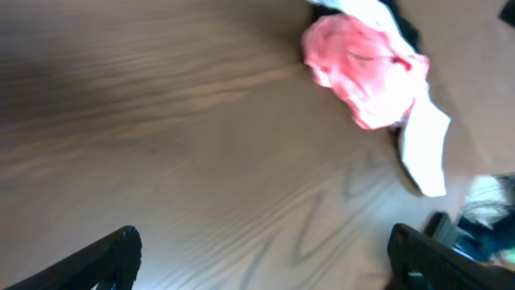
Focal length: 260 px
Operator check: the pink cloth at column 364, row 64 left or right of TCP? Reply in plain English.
The pink cloth at column 364, row 64 lies to the gripper's right.
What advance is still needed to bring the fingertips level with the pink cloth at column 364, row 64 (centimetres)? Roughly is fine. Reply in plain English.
To be level with the pink cloth at column 364, row 64, the gripper must still advance 38 cm.
